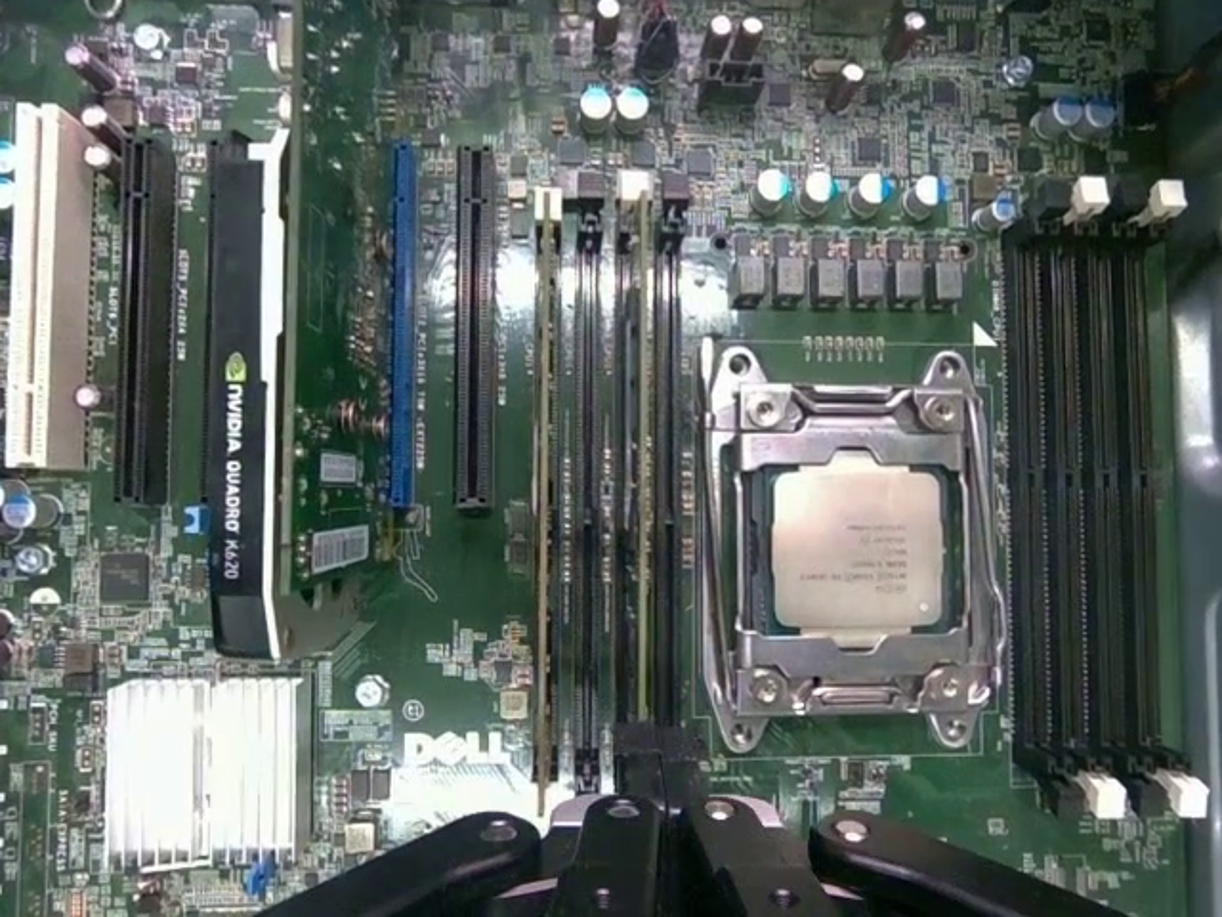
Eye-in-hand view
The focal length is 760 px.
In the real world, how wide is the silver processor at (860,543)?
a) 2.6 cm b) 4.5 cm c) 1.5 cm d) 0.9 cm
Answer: b
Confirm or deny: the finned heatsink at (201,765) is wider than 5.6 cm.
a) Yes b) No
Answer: b
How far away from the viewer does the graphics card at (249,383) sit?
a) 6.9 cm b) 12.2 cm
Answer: b
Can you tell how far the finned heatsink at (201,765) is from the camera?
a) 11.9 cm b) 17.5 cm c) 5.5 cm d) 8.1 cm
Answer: b
